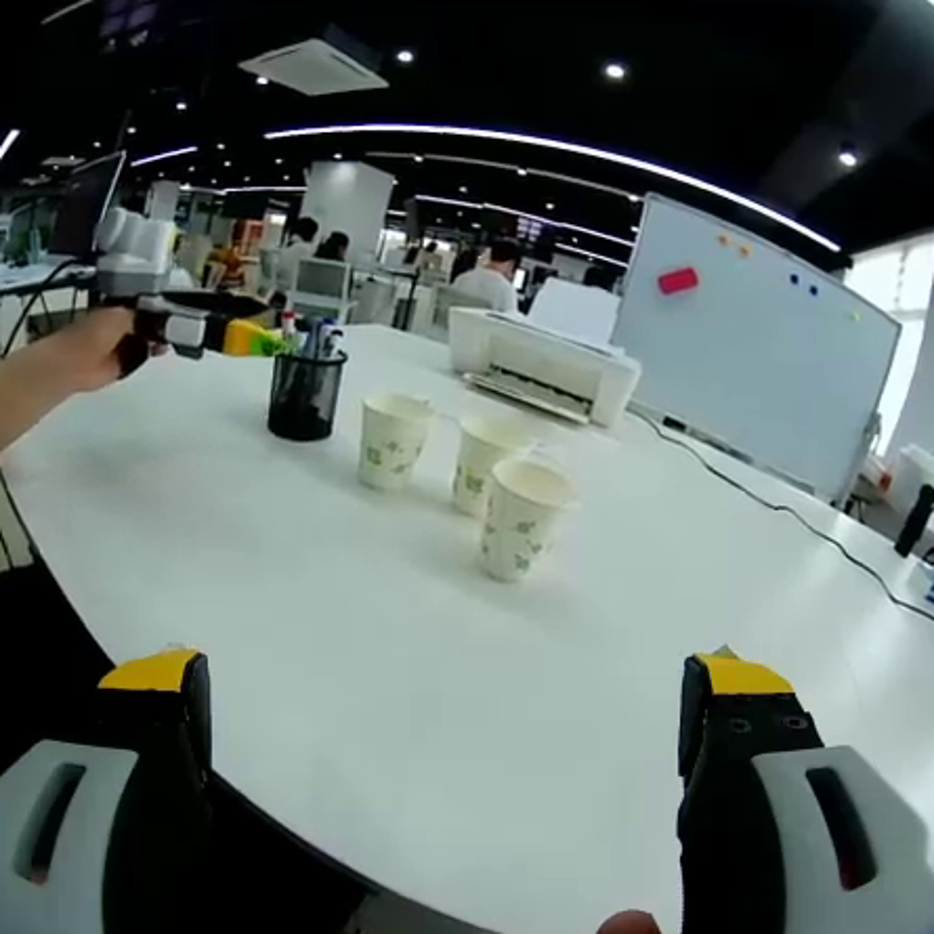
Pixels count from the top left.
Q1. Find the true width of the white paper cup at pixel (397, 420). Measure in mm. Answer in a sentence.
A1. Side to side, the width of the white paper cup at pixel (397, 420) is about 58 mm.

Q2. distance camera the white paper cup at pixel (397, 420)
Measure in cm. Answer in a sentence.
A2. From where the picture was taken, the white paper cup at pixel (397, 420) is about 39.7 cm away.

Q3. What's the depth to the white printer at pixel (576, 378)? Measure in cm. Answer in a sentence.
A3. The white printer at pixel (576, 378) sits 88.9 cm from the camera.

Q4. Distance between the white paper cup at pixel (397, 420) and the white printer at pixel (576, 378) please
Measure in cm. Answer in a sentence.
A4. From the white paper cup at pixel (397, 420) to the white printer at pixel (576, 378) it is 60.3 cm.

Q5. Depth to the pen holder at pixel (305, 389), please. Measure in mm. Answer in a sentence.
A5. The camera is separated from the pen holder at pixel (305, 389) by 468 mm.

